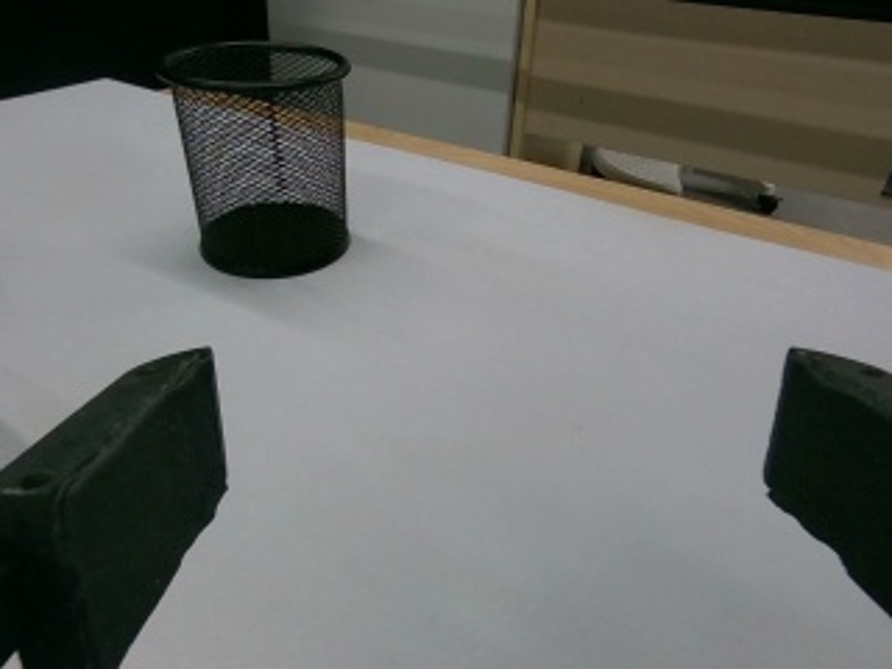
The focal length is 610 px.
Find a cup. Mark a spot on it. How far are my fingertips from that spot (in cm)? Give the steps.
Where the fingertips would meet: at (487, 369), depth ~ 11.2 cm
Cup: at (257, 90), depth ~ 25.9 cm
Ahead = object depth - fingertip depth = 25.9 - 11.2 = 14.7 cm
Right of the fingertips ~ -8.7 cm
Down from the fingertips ~ -11.1 cm
Total distance = sqrt(ahead**2 + right**2 + down**2) = sqrt(14.7**2 + (-8.7)**2 + (-11.1)**2) = 20.4 cm
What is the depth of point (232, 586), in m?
0.174
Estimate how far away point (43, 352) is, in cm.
25.7
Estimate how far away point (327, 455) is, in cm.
21.7
